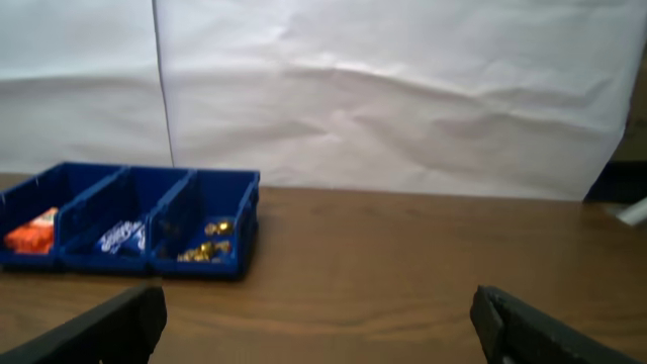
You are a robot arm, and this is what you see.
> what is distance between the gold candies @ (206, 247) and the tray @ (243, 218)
7.0 cm
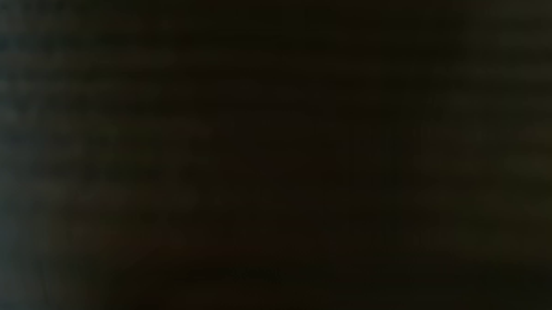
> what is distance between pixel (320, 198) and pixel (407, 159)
1.1 cm
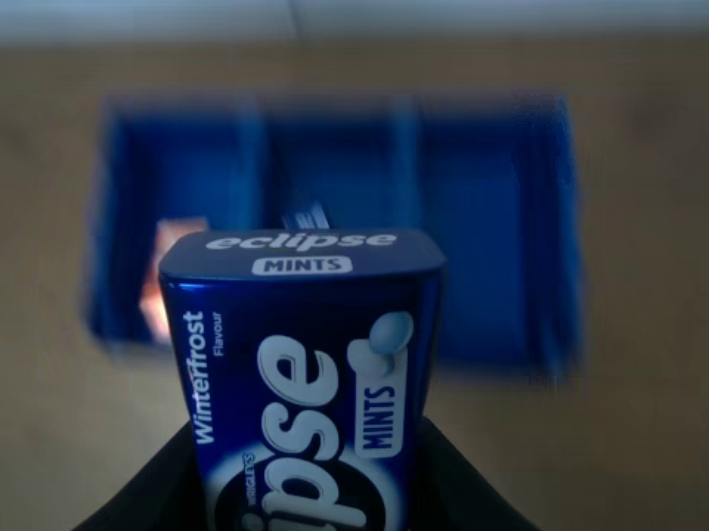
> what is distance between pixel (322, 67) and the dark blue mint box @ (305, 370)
39.1 cm
